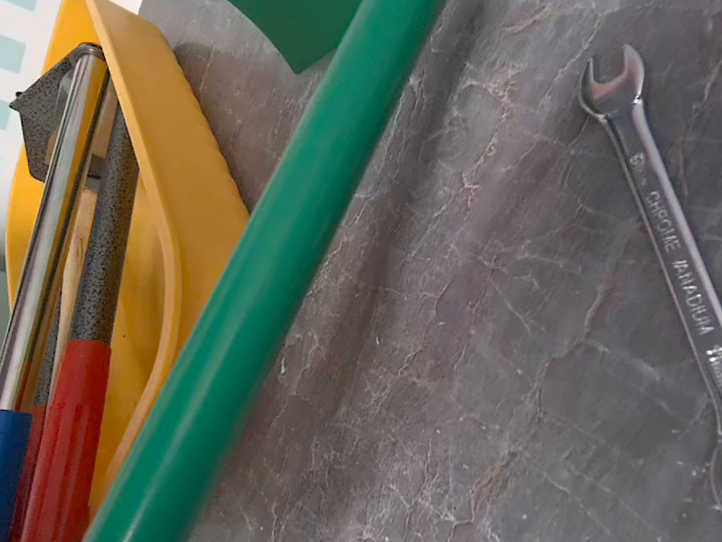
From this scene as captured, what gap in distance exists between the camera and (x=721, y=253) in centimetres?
14.6

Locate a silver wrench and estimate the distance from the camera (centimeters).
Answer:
[698, 300], 14.6 centimeters

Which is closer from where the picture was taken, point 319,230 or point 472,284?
point 319,230

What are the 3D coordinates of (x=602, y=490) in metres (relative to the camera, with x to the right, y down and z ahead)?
(0.074, 0.063, 0.162)

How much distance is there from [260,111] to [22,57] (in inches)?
14.25

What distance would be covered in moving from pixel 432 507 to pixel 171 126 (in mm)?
242

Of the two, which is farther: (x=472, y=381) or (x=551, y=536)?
(x=472, y=381)

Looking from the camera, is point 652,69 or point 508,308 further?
point 508,308

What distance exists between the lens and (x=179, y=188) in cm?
27.4

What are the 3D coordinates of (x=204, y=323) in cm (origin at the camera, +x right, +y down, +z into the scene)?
(-4.1, 1.3, 14.2)

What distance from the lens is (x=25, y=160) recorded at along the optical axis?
498 millimetres

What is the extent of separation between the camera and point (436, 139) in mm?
229

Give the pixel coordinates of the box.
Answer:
(163, 291)

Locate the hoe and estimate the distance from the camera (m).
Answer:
(289,224), 0.145 m

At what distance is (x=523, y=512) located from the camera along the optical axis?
0.589 ft

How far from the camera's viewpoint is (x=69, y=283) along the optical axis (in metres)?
0.357

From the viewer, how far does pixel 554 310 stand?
0.181 metres

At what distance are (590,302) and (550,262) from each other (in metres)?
0.019

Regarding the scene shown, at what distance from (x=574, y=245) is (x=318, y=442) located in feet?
0.500

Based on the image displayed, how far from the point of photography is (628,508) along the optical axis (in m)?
0.156
